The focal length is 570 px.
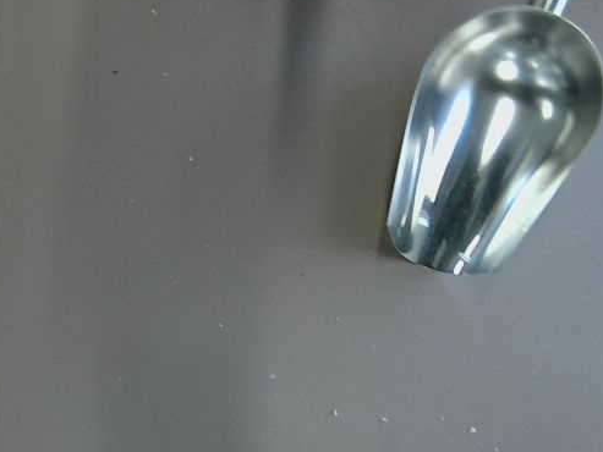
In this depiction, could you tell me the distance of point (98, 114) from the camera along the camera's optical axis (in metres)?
0.344

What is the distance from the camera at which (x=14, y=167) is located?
0.340 m

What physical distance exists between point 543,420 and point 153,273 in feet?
0.820

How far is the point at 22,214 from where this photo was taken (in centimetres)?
33.9

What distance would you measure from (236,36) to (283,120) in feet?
0.196

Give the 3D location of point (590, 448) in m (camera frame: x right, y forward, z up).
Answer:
(0.172, 0.341, -0.133)

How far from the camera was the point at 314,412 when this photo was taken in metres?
0.338

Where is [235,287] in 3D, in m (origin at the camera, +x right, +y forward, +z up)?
(-0.040, 0.340, -0.037)

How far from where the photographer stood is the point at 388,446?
0.338 m

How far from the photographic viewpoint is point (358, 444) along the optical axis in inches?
13.28

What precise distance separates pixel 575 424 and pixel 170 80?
0.321 metres

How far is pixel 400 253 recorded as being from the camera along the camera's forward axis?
1.129 ft

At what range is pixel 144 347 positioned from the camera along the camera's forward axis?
0.337m

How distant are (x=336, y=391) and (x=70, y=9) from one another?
0.938 ft

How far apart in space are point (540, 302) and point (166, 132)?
0.814 ft

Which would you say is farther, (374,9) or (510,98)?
(374,9)

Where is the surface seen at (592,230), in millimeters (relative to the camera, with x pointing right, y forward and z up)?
(175, 348, -3)

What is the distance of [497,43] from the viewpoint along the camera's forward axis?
0.324 m

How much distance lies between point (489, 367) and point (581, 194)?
0.388 feet
